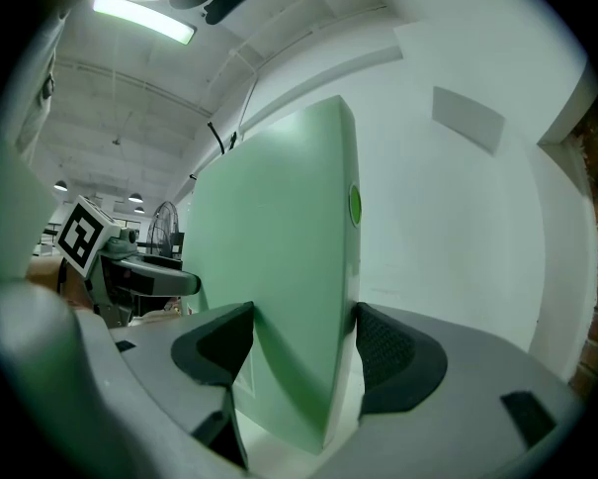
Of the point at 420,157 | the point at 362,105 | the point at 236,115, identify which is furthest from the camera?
the point at 236,115

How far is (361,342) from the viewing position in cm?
7.4

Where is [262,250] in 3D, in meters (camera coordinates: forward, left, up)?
(0.099, 0.025, -0.008)

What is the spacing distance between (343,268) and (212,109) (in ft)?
10.71

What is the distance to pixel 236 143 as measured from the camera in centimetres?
112.0

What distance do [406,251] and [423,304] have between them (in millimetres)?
158

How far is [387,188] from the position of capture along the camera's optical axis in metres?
0.41

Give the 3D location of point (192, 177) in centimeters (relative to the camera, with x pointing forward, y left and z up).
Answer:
(63.1, 54.4, 30.6)

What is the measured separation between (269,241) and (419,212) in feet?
1.49

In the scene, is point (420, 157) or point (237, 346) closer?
point (237, 346)

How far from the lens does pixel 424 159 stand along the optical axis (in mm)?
342

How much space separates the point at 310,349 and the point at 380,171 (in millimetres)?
531

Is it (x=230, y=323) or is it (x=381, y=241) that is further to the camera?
(x=381, y=241)

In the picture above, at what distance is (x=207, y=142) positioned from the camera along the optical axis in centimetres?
173.7

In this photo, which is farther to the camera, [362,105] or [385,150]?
[362,105]

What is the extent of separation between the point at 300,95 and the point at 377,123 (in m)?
0.62

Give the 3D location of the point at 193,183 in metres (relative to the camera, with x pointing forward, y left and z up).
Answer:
(2.327, 1.962, 1.006)

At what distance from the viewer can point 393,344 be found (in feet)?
0.16

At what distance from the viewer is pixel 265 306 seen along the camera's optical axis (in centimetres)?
9.4

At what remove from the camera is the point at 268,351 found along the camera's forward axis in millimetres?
88

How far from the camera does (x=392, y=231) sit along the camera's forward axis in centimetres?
40.0

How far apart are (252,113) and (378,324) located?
1.43 m

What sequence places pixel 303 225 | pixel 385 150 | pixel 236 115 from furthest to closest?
1. pixel 236 115
2. pixel 385 150
3. pixel 303 225
